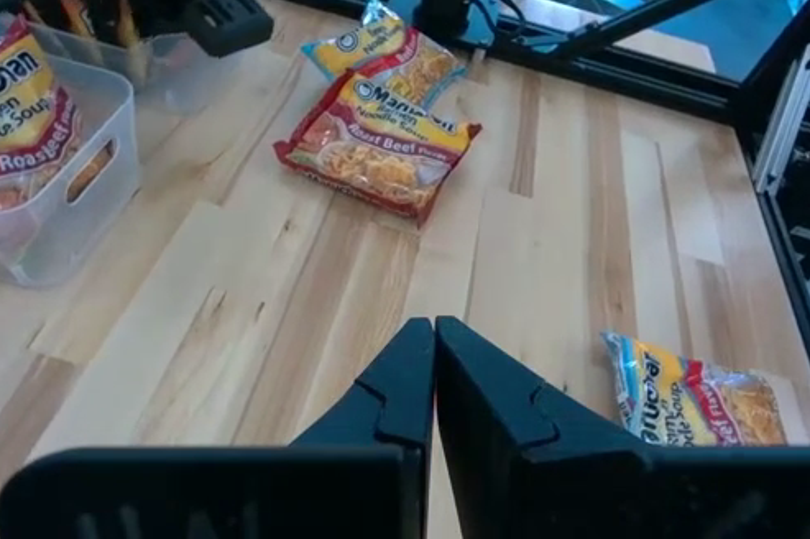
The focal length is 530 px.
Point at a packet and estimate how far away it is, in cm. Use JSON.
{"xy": [692, 405], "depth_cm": 33.6}
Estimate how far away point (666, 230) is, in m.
0.48
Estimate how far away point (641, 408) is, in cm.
32.8
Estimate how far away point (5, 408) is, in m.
0.30
